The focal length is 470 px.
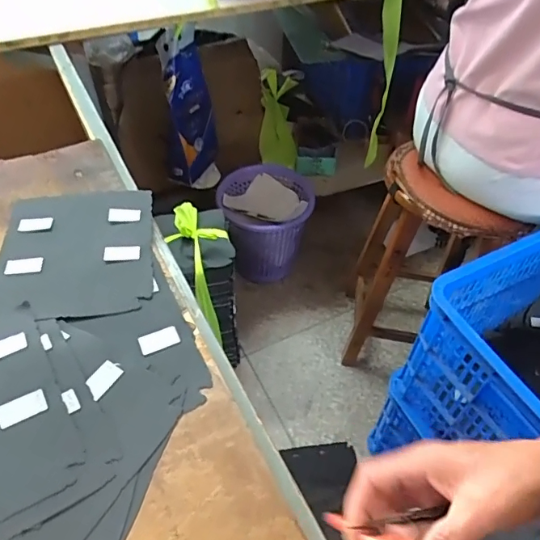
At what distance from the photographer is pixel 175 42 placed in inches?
51.20

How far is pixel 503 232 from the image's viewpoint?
837mm

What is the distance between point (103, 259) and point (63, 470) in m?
0.23

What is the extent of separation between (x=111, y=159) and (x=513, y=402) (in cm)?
65.8

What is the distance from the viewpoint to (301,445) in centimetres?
118.9

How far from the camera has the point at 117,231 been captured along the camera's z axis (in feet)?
1.82

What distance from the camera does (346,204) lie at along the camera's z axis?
1.52 meters

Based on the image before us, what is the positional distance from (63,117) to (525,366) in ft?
3.79

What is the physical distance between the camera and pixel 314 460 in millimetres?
1159

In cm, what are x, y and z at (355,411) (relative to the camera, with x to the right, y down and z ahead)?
(22.7, 37.7, 124.8)

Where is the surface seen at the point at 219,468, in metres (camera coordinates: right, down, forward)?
(-0.041, 0.161, 0.381)

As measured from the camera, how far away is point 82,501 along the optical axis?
1.175ft

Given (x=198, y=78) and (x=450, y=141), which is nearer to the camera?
(x=450, y=141)

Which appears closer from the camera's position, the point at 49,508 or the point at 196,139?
the point at 49,508

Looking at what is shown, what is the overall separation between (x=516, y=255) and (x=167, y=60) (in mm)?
1043

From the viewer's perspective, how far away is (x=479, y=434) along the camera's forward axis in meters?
0.75

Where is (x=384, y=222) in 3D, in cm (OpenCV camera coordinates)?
(28.9, -11.9, 118.5)

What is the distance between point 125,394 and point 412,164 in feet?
2.41

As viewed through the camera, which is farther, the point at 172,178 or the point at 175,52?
the point at 172,178

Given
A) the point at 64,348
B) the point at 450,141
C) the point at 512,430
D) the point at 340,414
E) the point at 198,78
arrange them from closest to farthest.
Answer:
the point at 64,348
the point at 512,430
the point at 450,141
the point at 340,414
the point at 198,78

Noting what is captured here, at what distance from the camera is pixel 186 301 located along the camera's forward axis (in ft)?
1.65

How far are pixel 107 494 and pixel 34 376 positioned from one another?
0.12 metres

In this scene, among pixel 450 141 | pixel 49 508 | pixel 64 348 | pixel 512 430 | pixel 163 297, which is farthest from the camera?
pixel 450 141
